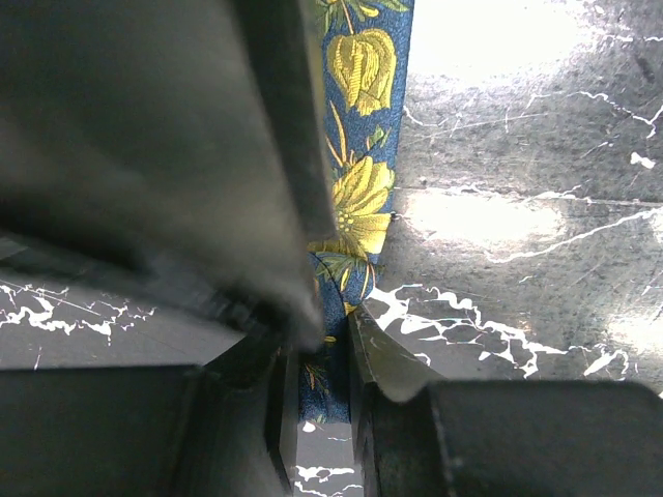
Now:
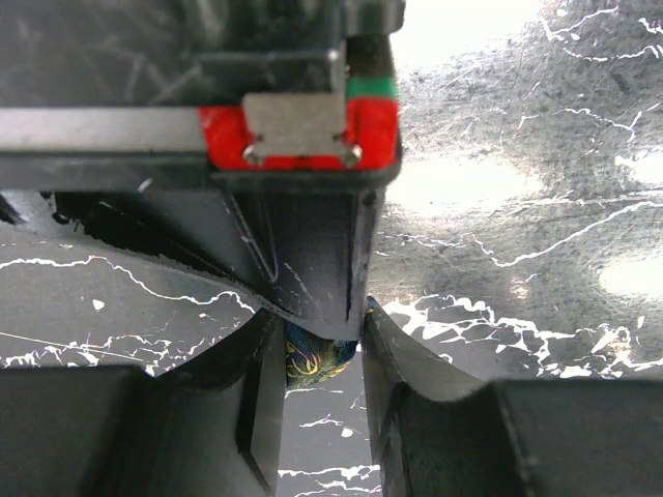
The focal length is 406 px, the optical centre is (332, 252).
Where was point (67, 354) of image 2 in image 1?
[21, 297]
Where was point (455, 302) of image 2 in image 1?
[439, 296]
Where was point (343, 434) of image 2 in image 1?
[305, 428]
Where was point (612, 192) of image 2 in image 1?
[624, 193]
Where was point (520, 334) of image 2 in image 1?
[507, 343]
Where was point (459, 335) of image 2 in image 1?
[440, 335]
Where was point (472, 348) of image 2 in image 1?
[453, 351]
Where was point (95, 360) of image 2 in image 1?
[50, 308]
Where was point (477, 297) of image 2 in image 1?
[463, 294]
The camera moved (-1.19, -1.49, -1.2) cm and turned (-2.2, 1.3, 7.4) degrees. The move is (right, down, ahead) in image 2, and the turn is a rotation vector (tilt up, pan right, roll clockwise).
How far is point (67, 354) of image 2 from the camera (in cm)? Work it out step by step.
Same point in image 1: (21, 297)
Lens distortion: small
With the camera's turn undone = (21, 297) rotated by (2.2, -1.3, -7.4) degrees = (15, 323)
Shift in x = 15 - 67 = -52 px
Pixels from centre = 15 - 332 = -317 px
Depth = (focal length * move right - pixels from centre * move ahead) / shift = (406 * (-1.19) - (-317) * (-1.2)) / (-52) = (-483.14 - 380.4) / (-52) = -863.54 / (-52) = 16.6 cm
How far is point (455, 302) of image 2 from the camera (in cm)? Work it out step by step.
Same point in image 1: (439, 296)
Lens distortion: small
With the camera's turn undone = (439, 296) rotated by (2.2, -1.3, -7.4) degrees = (433, 267)
Shift in y = 267 - 302 = -35 px
Pixels from centre = 267 - 252 = 15 px
Depth = (focal length * move down - pixels from centre * move ahead) / shift = (406 * (-1.49) - 15 * (-1.2)) / (-35) = (-604.94 - (-18)) / (-35) = -586.94 / (-35) = 16.8 cm
